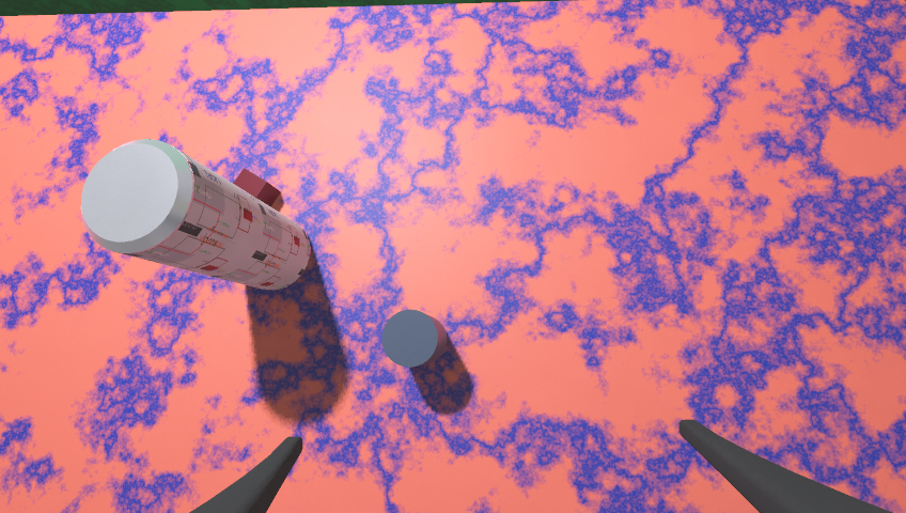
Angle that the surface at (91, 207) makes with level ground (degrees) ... 0°
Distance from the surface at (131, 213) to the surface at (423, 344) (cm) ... 15.3cm
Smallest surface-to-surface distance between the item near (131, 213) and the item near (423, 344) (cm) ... 8.0cm
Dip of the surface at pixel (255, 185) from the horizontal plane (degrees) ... 1°
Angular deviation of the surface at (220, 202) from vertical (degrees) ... 0°
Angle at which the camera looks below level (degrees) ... 77°
